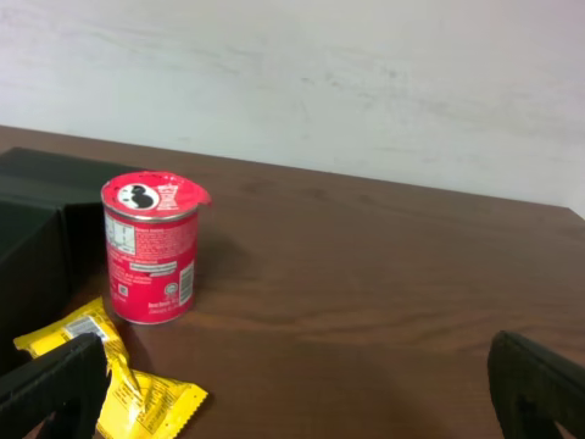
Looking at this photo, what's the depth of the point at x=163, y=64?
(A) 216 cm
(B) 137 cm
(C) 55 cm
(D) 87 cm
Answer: (C) 55 cm
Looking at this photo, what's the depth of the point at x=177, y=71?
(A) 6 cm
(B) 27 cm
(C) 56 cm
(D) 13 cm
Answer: (C) 56 cm
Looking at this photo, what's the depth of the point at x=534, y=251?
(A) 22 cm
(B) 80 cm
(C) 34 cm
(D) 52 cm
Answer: (D) 52 cm
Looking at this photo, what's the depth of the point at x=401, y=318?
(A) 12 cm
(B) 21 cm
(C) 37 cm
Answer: (C) 37 cm
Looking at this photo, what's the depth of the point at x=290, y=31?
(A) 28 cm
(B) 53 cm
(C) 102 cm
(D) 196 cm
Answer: (B) 53 cm
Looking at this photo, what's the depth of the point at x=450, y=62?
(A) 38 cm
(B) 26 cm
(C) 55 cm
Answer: (C) 55 cm
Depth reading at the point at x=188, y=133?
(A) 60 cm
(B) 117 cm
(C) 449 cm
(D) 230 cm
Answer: (A) 60 cm
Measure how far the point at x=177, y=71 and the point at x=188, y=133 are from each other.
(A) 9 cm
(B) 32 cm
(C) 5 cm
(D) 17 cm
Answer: (A) 9 cm
